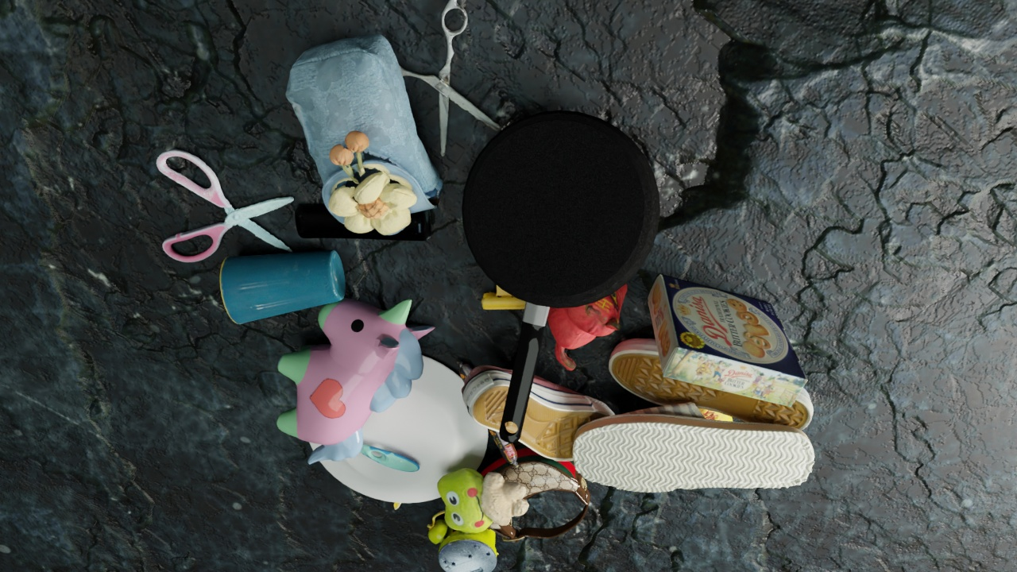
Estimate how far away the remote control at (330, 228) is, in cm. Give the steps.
Opposite edges: (295, 220), (433, 223)
Actual size across the view ≈ 15.4 cm
Size in pixels = √((433 - 295)² + (223 - 220)²) = 138 px
Focal length ≈ 730 px
Depth = focal length · actual size / size in pixels = 730 · 15.4 / 138 = 81.5 cm
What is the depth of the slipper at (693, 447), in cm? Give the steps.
Opposite edges: (573, 453), (812, 444)
Actual size across the view ≈ 28.2 cm
Size in pixels = √((812 - 573)² + (453 - 444)²) = 239 px
Depth = focal length · actual size / size in pixels = 730 · 28.2 / 239 = 86.1 cm
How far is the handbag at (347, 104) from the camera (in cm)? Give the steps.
Opposite edges: (349, 38), (411, 213)
Actual size across the view ≈ 18.3 cm
Size in pixels = √((411 - 349)² + (213 - 38)²) = 186 px
Depth = focal length · actual size / size in pixels = 730 · 18.3 / 186 = 71.8 cm
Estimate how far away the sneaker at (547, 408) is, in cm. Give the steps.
Opposite edges: (477, 366), (610, 415)
Actual size across the view ≈ 17.2 cm
Size in pixels = √((610 - 477)² + (415 - 366)²) = 142 px
Depth = focal length · actual size / size in pixels = 730 · 17.2 / 142 = 88.4 cm
